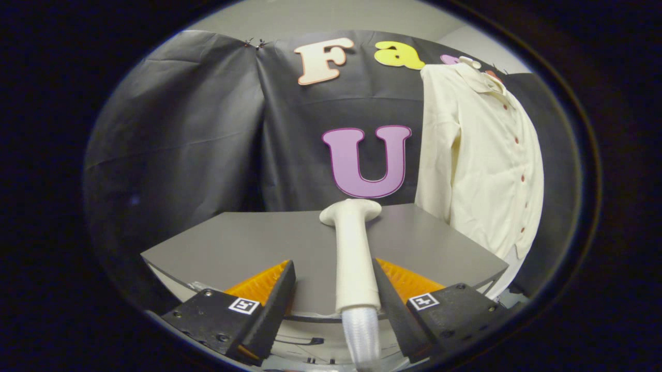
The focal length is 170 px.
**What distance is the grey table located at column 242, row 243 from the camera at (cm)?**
22cm.

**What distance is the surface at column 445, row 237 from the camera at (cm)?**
19cm.

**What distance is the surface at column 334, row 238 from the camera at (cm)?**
23cm.

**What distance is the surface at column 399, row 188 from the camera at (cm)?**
59cm.

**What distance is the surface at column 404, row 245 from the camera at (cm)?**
19cm.

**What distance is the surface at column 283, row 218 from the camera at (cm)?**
32cm.

